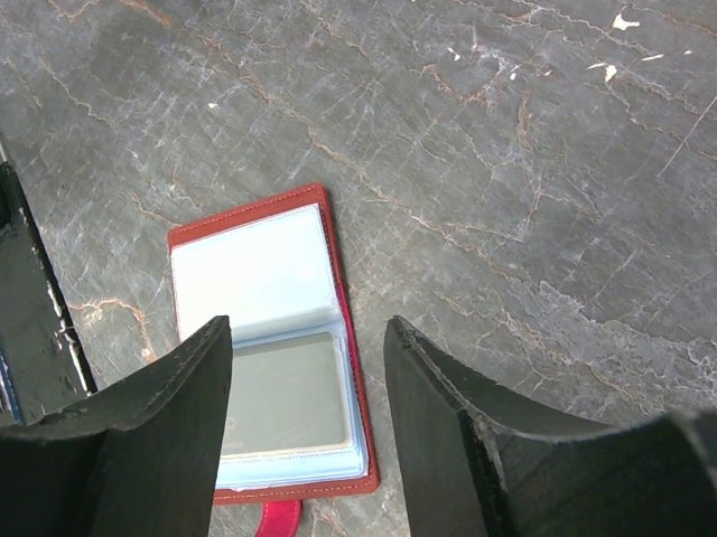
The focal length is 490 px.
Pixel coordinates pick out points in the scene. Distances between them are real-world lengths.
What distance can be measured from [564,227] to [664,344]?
0.062m

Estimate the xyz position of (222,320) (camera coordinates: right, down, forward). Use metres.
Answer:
(-0.039, 0.015, 0.137)

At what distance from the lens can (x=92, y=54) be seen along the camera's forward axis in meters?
0.348

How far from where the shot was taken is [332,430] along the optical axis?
0.760 feet

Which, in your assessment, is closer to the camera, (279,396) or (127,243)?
(279,396)

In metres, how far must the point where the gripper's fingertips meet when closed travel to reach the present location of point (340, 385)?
0.095

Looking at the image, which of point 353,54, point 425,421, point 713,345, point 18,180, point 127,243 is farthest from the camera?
point 18,180

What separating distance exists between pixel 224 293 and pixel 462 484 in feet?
0.685

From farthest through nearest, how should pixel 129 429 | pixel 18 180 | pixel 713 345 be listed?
pixel 18 180 > pixel 713 345 > pixel 129 429

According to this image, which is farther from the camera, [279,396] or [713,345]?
[279,396]

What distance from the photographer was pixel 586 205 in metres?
0.229

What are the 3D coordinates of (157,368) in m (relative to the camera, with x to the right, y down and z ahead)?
(-0.042, 0.021, 0.097)

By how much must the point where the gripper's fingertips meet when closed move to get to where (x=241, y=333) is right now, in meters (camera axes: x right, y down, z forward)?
(-0.047, 0.018, 0.107)

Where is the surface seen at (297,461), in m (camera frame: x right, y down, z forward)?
(-0.030, 0.094, 0.233)

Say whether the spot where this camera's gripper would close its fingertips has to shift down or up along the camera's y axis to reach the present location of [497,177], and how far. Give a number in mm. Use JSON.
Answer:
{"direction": "up", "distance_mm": 62}

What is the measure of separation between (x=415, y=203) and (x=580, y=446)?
213 millimetres

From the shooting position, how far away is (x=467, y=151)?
0.249m

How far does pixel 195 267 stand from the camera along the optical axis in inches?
10.72

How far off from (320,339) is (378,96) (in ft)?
0.448

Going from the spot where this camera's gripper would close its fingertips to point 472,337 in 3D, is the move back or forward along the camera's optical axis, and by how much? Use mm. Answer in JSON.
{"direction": "forward", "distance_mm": 83}

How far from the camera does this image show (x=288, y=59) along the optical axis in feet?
0.958

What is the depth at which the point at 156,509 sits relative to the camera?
74mm

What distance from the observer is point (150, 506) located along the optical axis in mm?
72

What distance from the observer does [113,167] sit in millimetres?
320

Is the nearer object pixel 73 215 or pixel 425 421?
pixel 425 421

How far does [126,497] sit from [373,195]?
21.3 centimetres

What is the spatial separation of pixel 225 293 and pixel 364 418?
0.328ft
